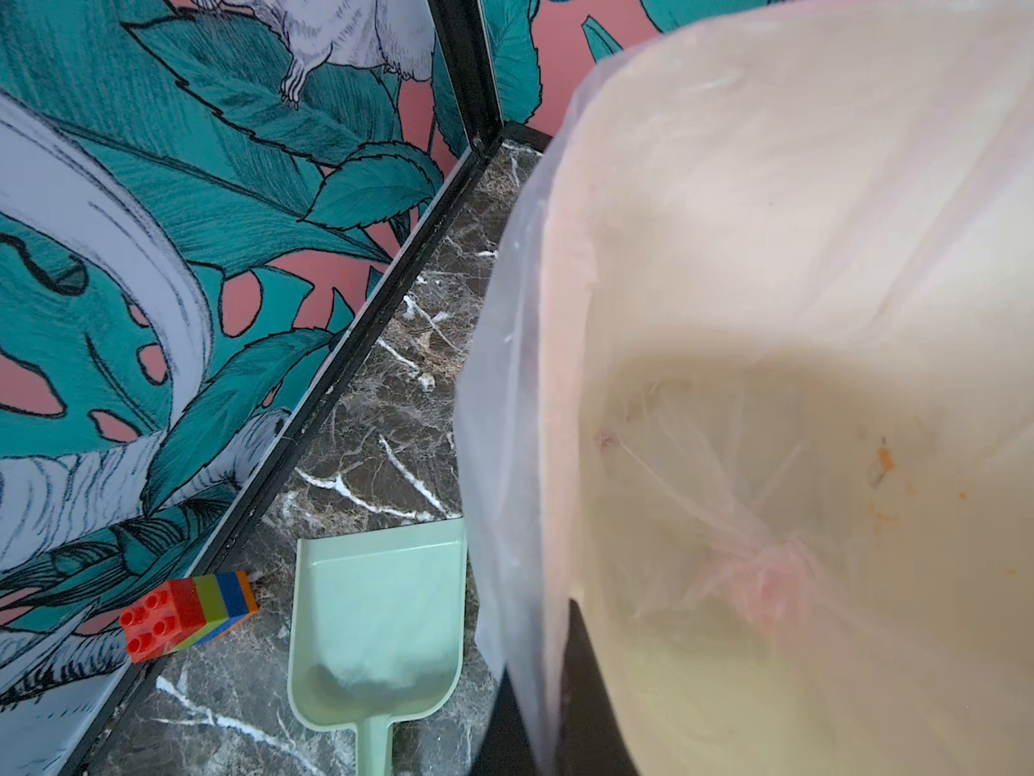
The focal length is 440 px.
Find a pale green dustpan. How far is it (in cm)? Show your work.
Pixel: (375, 664)
Opposite edges: (290, 641), (462, 649)
Size in the image = √((462 − 290)² + (649 − 641)²) = 172 px
Real size ≈ 12.1 cm
Depth = focal length × real size / size in the image = 440 × 12.1 / 172 = 31.0 cm
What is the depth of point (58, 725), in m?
0.34
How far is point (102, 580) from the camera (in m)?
0.32
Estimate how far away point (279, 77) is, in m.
0.28
